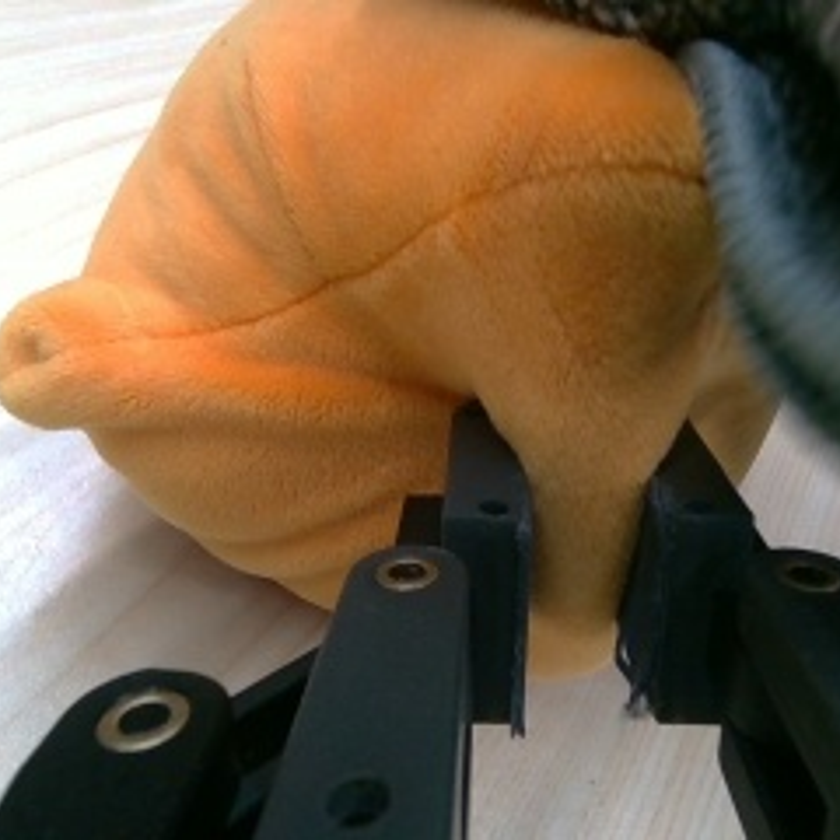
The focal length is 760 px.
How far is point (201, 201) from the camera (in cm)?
9.1
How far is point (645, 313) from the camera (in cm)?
7.7
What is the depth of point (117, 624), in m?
0.134
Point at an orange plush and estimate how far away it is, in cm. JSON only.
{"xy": [407, 236], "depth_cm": 8.1}
